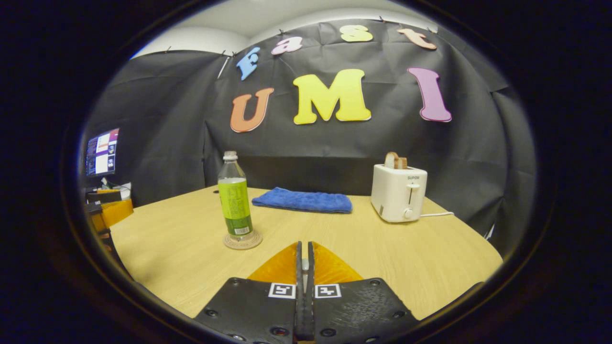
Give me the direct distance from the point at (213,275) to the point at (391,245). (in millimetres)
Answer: It's about 355 millimetres.
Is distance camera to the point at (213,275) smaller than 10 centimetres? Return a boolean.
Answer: False
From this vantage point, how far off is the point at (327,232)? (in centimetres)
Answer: It's about 37.3 centimetres away.
